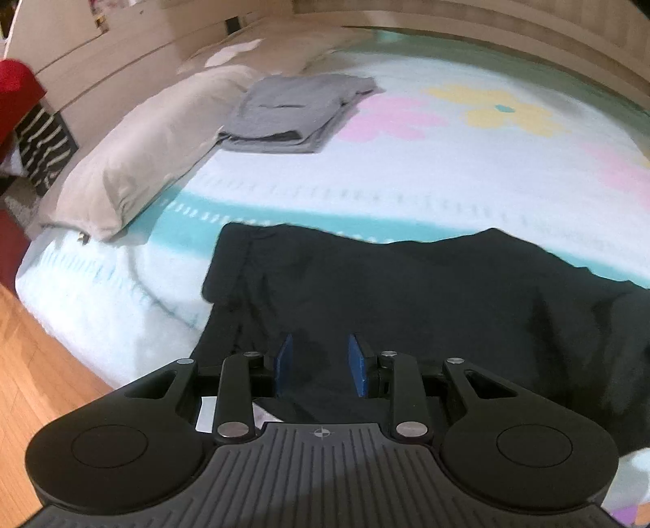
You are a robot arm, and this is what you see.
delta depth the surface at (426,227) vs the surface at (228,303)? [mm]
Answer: The surface at (426,227) sits 80 mm further back.
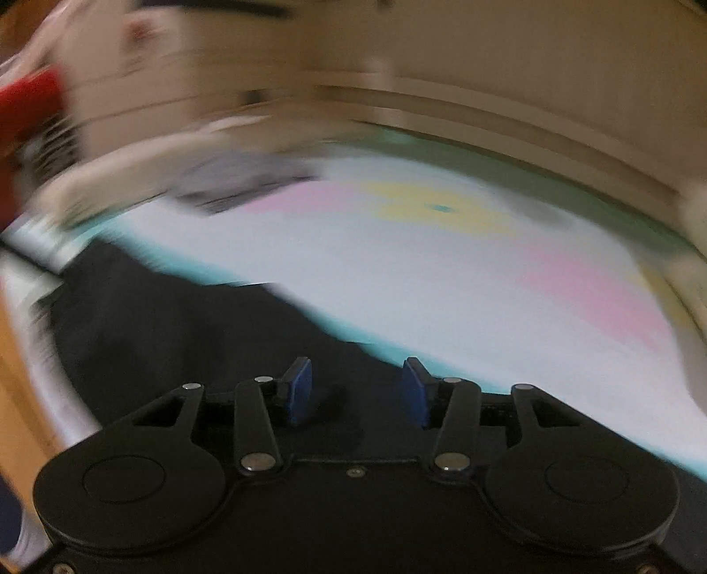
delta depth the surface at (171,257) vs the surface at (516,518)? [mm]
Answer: The surface at (171,257) sits 386 mm further back.
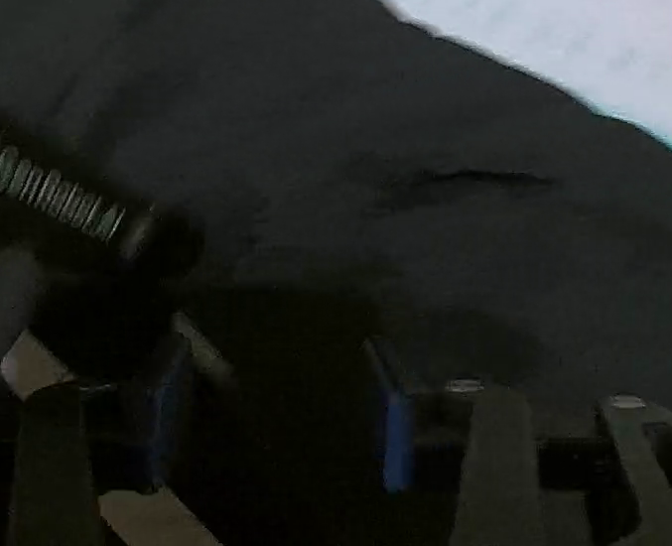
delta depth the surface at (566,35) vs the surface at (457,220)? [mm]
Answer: The surface at (566,35) sits 79 mm further back.
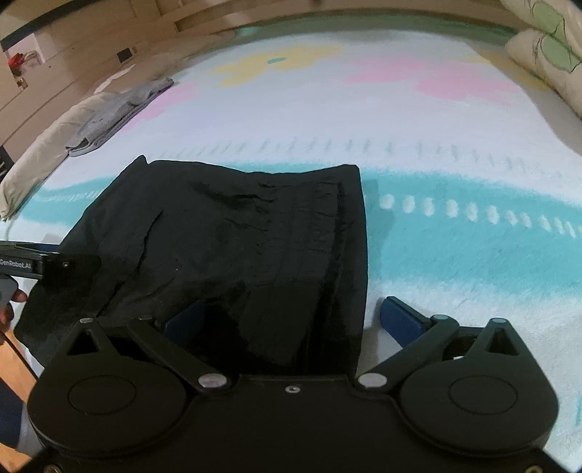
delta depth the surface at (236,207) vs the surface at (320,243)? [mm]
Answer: The surface at (236,207) sits 36 mm further back.
